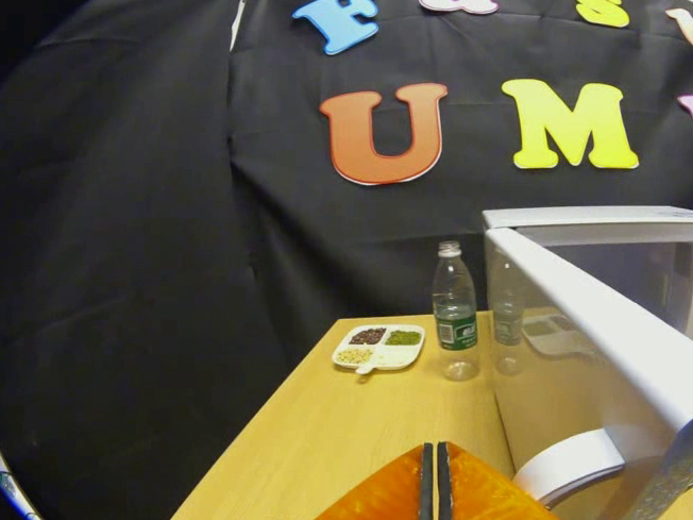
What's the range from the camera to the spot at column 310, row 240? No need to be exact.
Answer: 82 centimeters
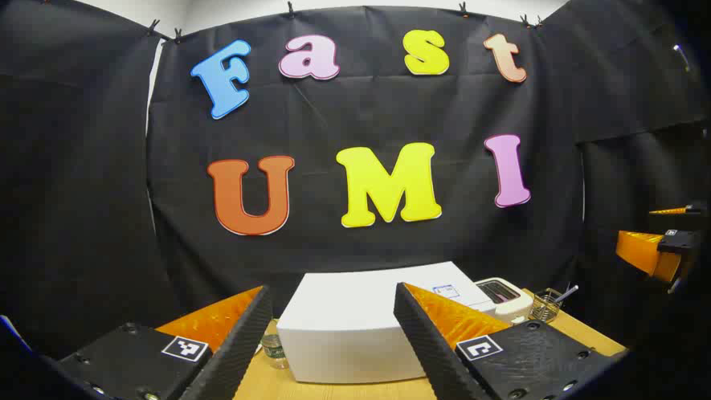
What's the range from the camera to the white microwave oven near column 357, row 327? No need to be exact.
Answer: 37 centimeters
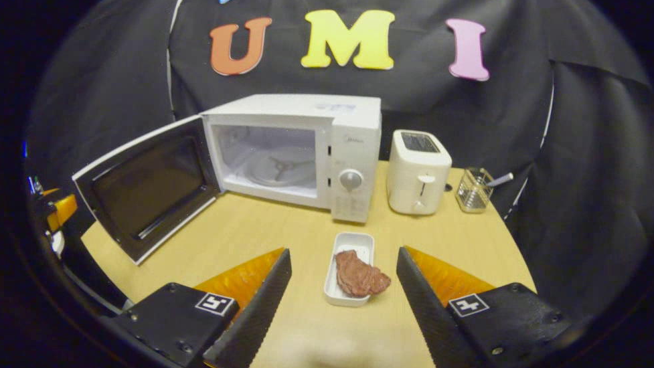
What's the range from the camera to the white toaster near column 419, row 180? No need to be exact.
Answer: 44 centimeters
